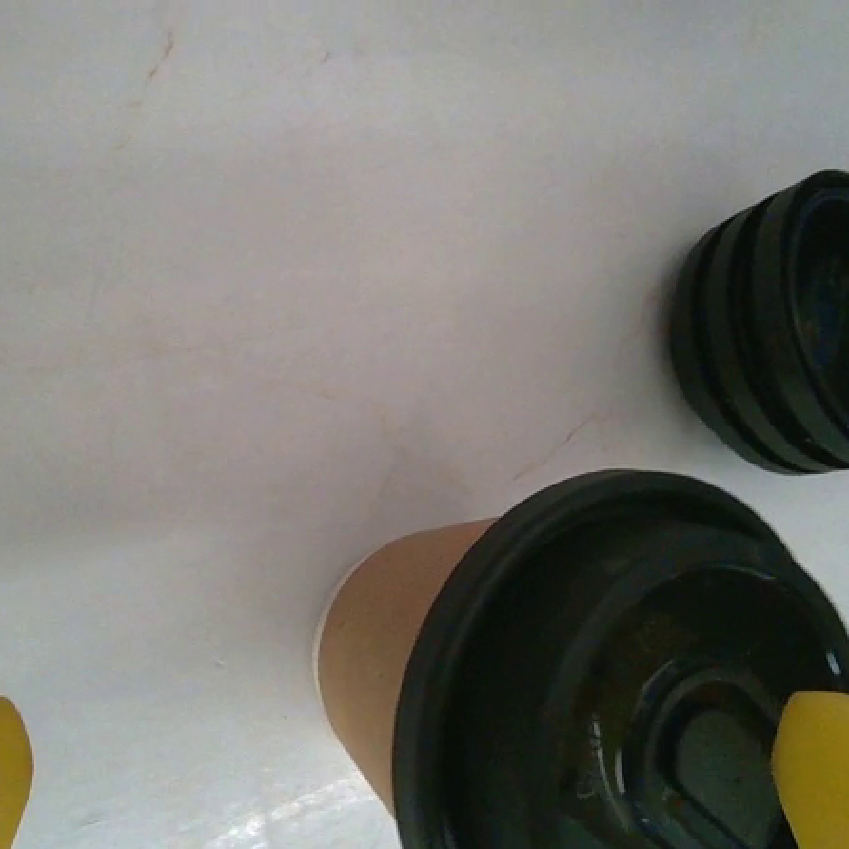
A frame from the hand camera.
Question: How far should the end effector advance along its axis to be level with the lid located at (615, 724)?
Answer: Roughly 0.8 centimeters.

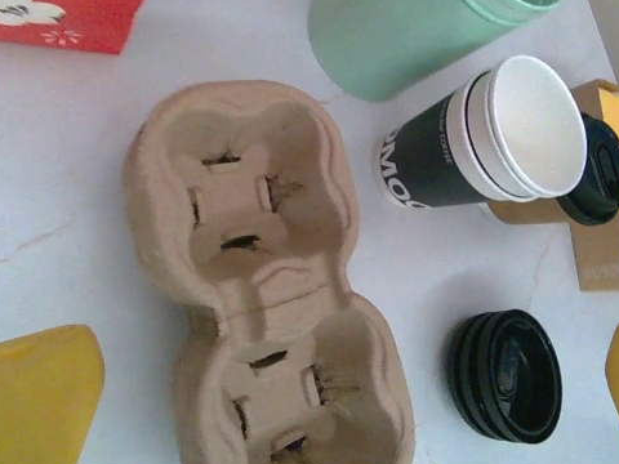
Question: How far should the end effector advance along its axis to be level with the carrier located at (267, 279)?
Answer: Roughly 12.0 centimeters.

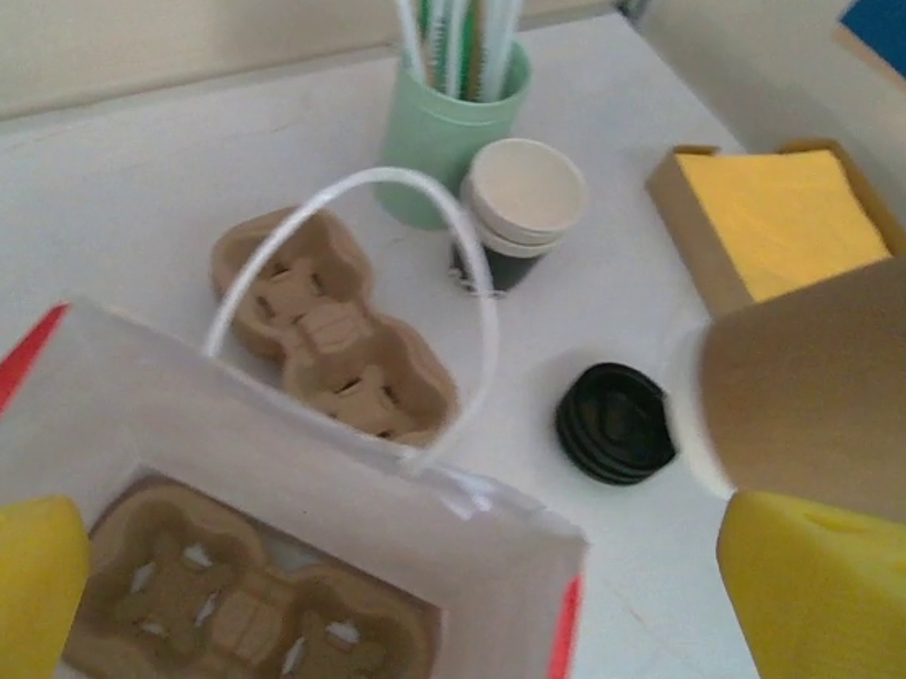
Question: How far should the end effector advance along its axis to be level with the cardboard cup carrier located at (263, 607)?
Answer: Roughly 18.9 centimeters.

